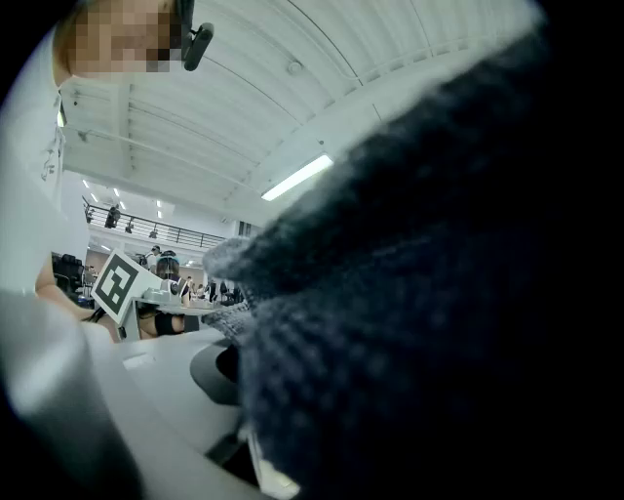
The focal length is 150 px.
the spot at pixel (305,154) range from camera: 179.4 centimetres
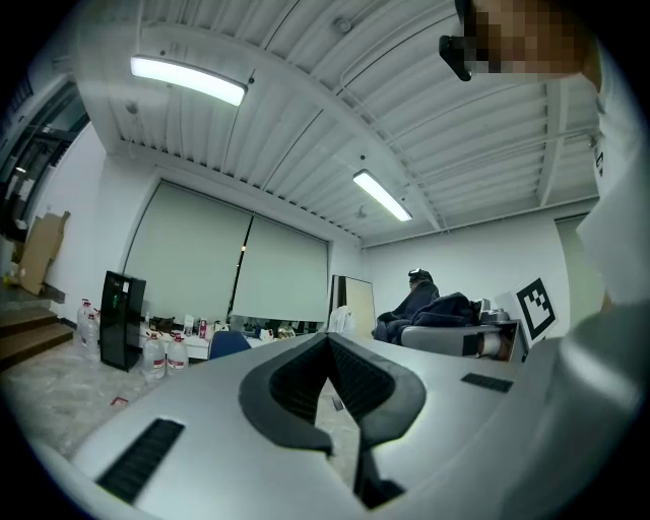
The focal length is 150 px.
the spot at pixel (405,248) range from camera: 318.4 centimetres
